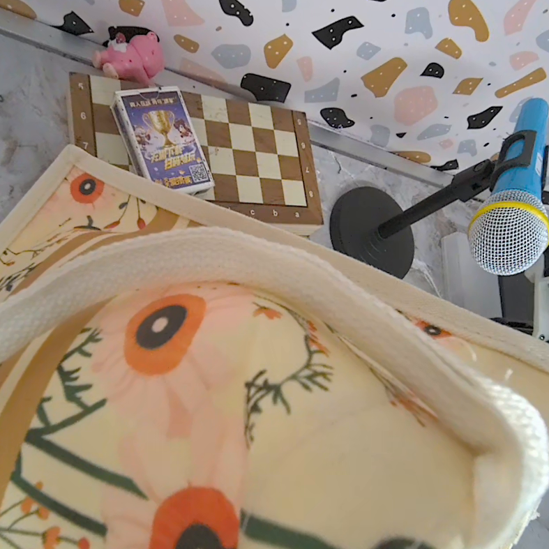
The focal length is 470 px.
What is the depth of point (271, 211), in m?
0.451
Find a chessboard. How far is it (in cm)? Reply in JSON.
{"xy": [257, 138], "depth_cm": 46.1}
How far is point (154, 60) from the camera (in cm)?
44.4
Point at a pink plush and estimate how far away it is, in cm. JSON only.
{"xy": [131, 62], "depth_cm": 42.8}
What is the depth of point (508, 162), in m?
0.358
